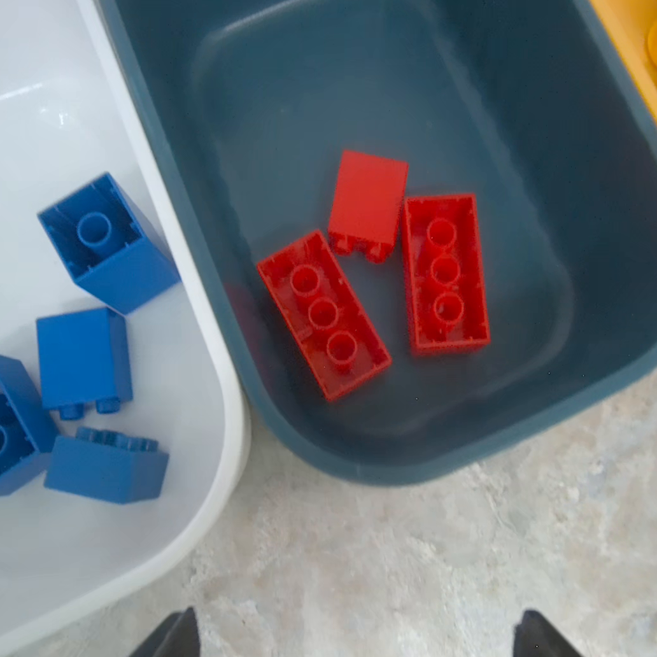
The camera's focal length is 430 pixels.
(1) With the gripper held still, would the blue lego located at (112,250) need to move right to line up with it? (yes/no)
Solution: Yes.
(2) The dark teal tub located at (486,88) is the destination. Which way should the blue lego located at (112,250) be pushed: left or right?
Solution: Right.
(3) vertically in the picture, does the blue lego located at (112,250) go down or up to reach the dark teal tub located at (486,88)?
Solution: Up.
